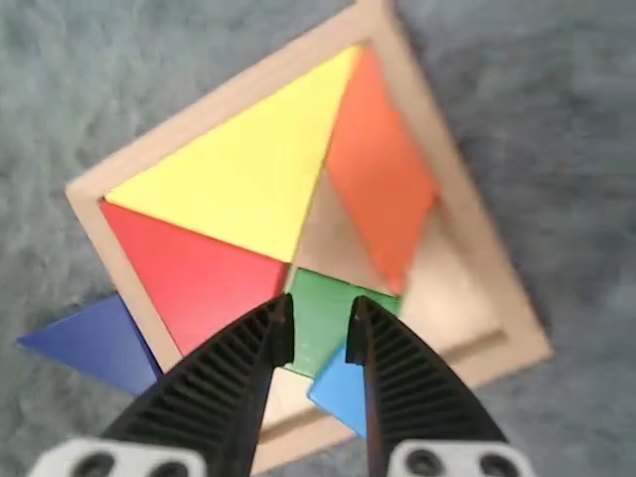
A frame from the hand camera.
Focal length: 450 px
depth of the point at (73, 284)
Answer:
The point at (73, 284) sits about 18.3 centimetres away.
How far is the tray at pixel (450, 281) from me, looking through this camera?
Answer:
The camera is 15.2 centimetres from the tray at pixel (450, 281).
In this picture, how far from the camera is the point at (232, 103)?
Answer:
The point at (232, 103) sits about 15.4 centimetres away.
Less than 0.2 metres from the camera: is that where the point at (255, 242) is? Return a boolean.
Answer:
True
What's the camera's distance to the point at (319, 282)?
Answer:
Maybe 15.5 centimetres.
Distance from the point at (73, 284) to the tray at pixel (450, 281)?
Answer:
Around 14.7 centimetres.
